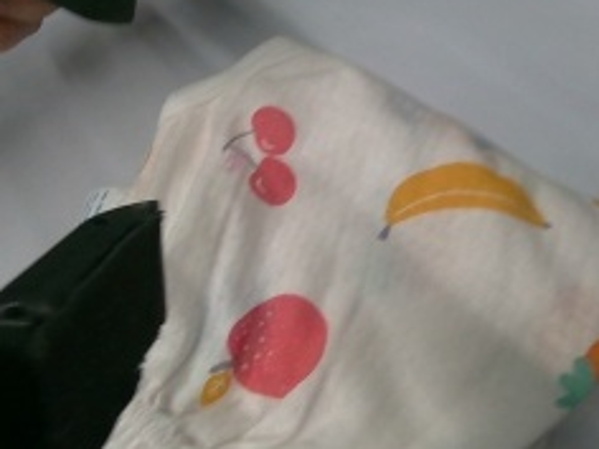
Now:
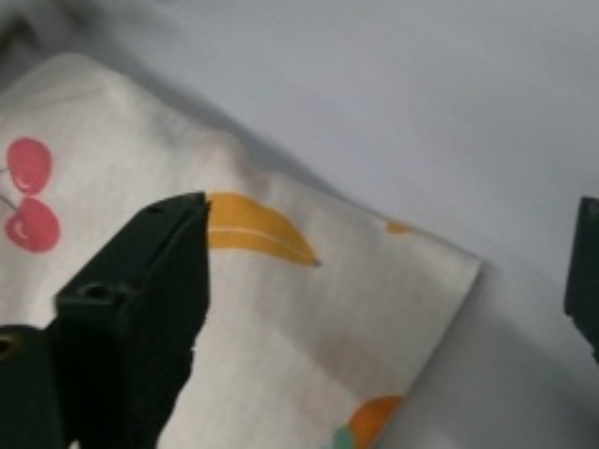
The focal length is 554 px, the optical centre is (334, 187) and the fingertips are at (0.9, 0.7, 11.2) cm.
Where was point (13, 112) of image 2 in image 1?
[249, 84]
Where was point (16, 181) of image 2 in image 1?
[260, 142]
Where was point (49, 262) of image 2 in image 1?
[282, 214]
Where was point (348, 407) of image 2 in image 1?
[585, 341]
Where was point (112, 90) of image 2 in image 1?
[343, 70]
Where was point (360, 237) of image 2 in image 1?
[582, 207]
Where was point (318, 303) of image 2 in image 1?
[551, 257]
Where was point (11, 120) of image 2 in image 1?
[248, 90]
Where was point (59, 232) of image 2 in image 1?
[295, 188]
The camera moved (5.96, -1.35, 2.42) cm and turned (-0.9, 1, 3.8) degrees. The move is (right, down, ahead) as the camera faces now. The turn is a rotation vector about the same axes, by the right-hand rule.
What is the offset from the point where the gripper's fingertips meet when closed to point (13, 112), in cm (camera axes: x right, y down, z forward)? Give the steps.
Match in image 1: (249, 84)
Lens distortion: small
Without the rotation = (249, 84) rotated by (0.9, -1, -3.8) degrees = (232, 81)
Shift in x = 232 - 13 = 219 px
Pixels from centre = 232 - 334 = -102 px
Depth = (focal length * move right - pixels from centre * move ahead) / shift = (554 * 5.96 - (-102) * 2.42) / 219 = (3301.84 - (-246.84)) / 219 = 3548.68 / 219 = 16.2 cm
Right of the camera = (x - centre x) * depth / focal length = (13 - 334) * 16.2 / 554 = -9.4 cm
Down from the camera = (y - centre y) * depth / focal length = (112 - 187) * 16.2 / 554 = -2.2 cm
Offset = (right, down, depth) - fingertips = (-9.4, -2.2, 16.2) - (0.9, 0.7, 11.2) = (-10.3, -2.9, 5.0) cm
Would the fingertips close on that exact spot? no
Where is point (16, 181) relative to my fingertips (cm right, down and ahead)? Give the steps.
Match in image 1: (260, 142)
Lens distortion: small
Without the rotation = (260, 142) rotated by (0.9, -1, -3.8) degrees = (247, 138)
Shift in x = 247 - 16 = 231 px
Pixels from centre = 247 - 334 = -87 px
Depth = (focal length * move right - pixels from centre * move ahead) / shift = (554 * 5.96 - (-87) * 2.42) / 231 = (3301.84 - (-210.54)) / 231 = 3512.38 / 231 = 15.2 cm
Right of the camera = (x - centre x) * depth / focal length = (16 - 334) * 15.2 / 554 = -8.7 cm
Down from the camera = (y - centre y) * depth / focal length = (181 - 187) * 15.2 / 554 = -0.2 cm
Offset = (right, down, depth) - fingertips = (-8.7, -0.2, 15.2) - (0.9, 0.7, 11.2) = (-9.6, -0.9, 4.0) cm
Would the fingertips close on that exact spot? no
